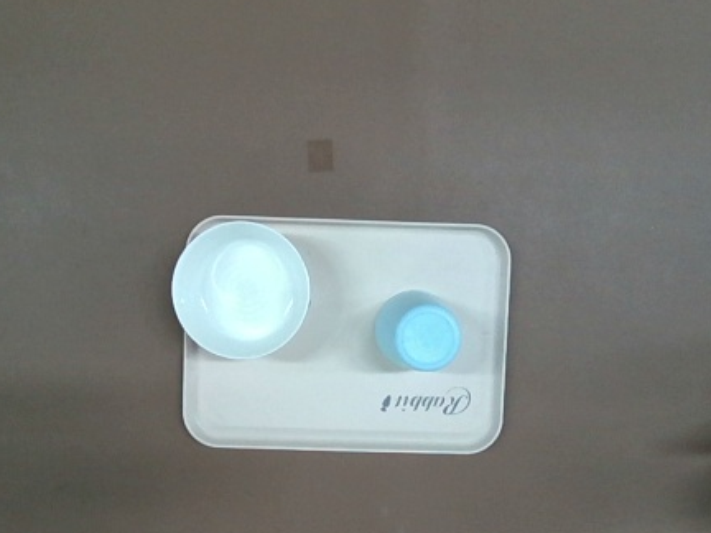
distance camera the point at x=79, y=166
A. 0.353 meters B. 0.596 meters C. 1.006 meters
B
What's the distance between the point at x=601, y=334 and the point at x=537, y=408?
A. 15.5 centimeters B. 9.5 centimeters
B
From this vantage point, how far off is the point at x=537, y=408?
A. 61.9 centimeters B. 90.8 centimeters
A
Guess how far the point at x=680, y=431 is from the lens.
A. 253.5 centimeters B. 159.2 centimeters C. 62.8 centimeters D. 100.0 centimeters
C
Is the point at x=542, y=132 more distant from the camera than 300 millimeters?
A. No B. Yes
B
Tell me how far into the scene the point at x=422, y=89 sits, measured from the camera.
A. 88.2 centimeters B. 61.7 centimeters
B
